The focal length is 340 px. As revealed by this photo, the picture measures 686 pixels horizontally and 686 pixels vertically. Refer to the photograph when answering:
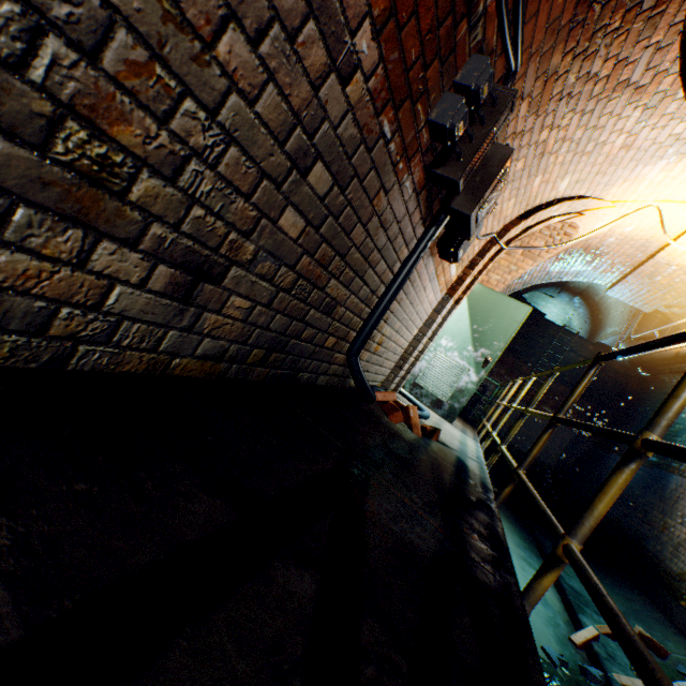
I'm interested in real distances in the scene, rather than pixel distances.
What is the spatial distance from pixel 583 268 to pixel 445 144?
20.4 feet

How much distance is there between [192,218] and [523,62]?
2031 mm

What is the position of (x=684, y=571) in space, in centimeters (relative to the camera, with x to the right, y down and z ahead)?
(489, 328, 491)

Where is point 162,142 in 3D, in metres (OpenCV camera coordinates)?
(-0.40, -0.45, 0.77)

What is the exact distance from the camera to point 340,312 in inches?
79.5

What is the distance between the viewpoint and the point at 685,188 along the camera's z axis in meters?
3.81

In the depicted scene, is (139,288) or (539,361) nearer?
(139,288)

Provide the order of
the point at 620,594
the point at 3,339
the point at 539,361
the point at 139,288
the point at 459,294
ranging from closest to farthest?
the point at 3,339
the point at 139,288
the point at 459,294
the point at 620,594
the point at 539,361

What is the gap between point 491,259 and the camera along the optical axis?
13.2 ft

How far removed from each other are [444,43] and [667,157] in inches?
141

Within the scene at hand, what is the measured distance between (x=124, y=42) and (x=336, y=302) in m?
1.37

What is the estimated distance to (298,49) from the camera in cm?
89

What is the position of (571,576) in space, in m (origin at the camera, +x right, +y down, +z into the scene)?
(3.32, 3.38, 4.97)

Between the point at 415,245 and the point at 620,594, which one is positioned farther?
the point at 620,594

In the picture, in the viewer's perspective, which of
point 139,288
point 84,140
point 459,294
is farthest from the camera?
point 459,294

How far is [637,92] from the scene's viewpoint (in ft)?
8.56

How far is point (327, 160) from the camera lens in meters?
1.21

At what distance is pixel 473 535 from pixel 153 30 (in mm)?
1962

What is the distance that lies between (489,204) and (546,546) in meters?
5.99

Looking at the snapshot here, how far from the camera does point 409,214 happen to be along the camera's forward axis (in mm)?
2002

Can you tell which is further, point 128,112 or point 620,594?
point 620,594

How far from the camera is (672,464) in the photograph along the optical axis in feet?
21.4

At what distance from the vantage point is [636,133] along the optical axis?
10.1 ft
